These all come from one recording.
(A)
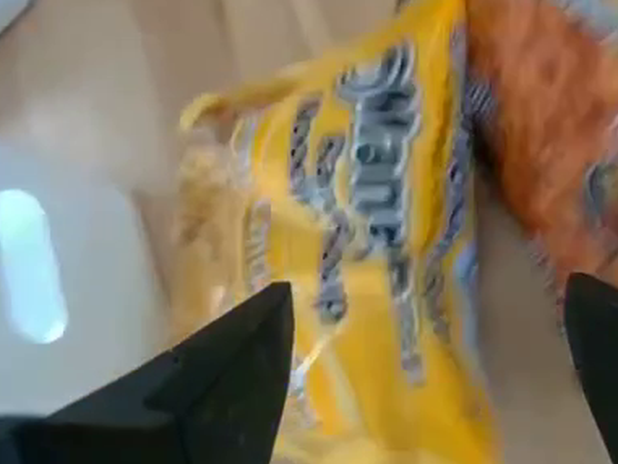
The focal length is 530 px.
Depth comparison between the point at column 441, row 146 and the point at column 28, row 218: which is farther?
It would be the point at column 28, row 218.

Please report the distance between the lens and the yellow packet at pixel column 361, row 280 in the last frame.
I'd estimate 0.134 metres.

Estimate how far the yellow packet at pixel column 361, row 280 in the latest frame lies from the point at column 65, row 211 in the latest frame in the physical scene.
My estimate is 0.138 metres.

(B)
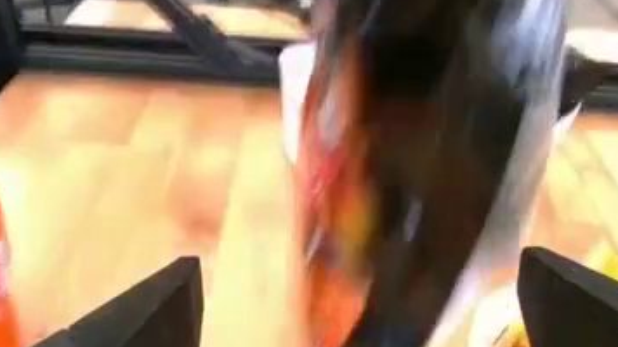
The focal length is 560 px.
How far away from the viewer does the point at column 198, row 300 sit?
Looks like 0.101 metres.

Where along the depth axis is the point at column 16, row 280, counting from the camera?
I'd say 0.346 metres.

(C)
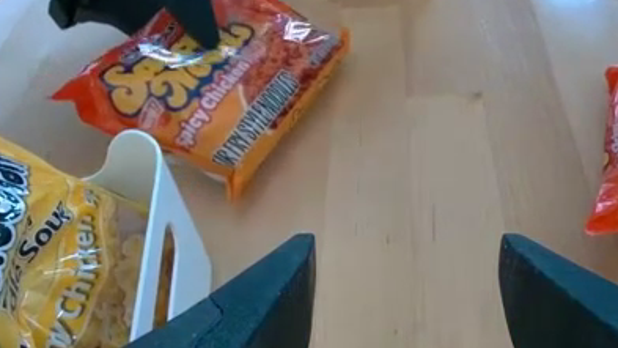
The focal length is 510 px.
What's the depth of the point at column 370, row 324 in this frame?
Maybe 0.235 metres.

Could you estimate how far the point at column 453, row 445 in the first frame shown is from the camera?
The depth is 0.129 metres.

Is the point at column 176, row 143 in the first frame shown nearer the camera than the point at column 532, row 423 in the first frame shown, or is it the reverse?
The point at column 532, row 423 in the first frame shown is closer.

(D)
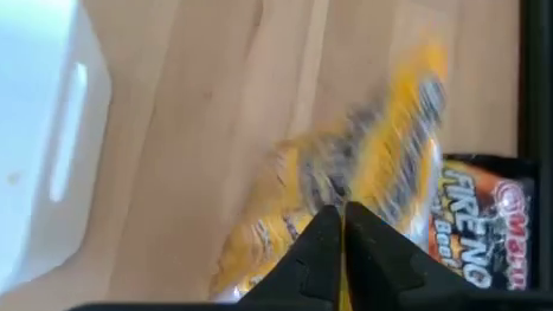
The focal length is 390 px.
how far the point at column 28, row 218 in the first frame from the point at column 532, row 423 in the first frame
Looks like 0.182 metres.

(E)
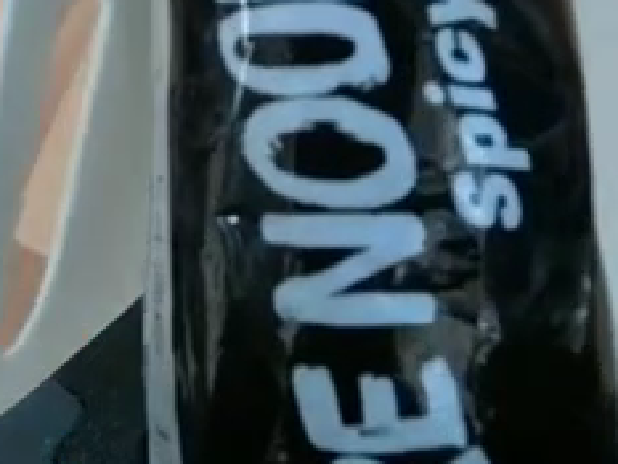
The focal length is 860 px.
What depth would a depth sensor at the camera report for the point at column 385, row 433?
0.055 metres from the camera.

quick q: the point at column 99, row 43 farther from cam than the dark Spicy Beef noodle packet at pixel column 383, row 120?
Yep.

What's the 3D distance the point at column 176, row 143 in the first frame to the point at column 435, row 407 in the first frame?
0.173 metres or so.

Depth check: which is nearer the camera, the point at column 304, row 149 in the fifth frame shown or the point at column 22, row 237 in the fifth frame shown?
Should be the point at column 304, row 149 in the fifth frame shown.

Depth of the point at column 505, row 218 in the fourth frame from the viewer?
0.212 metres.

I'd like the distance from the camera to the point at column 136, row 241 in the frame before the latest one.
The depth is 0.209 metres.

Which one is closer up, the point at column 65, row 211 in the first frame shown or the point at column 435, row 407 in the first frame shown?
The point at column 435, row 407 in the first frame shown is closest.

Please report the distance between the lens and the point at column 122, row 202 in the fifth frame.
I'd say 0.182 metres.

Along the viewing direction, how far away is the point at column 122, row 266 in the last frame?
It's 0.188 metres away.

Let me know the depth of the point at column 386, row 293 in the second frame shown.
The point at column 386, row 293 in the second frame shown sits about 0.097 metres away.

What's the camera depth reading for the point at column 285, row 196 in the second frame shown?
That's 0.427 metres.

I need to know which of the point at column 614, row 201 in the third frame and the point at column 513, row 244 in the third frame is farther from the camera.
The point at column 614, row 201 in the third frame is further.

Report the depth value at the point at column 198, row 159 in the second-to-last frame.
Estimated at 0.223 metres.

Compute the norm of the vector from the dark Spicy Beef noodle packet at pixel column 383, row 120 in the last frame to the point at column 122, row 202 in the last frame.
Just about 0.133 metres.

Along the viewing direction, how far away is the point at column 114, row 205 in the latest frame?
About 0.183 metres from the camera.

